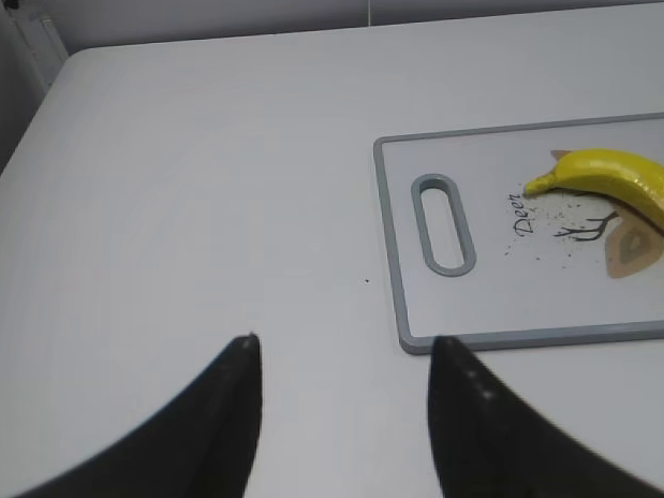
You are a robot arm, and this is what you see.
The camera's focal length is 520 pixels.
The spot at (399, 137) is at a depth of 19.9 inches.
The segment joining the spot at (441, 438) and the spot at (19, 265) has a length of 17.5 inches.
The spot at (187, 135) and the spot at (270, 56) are 6.3 inches apart.
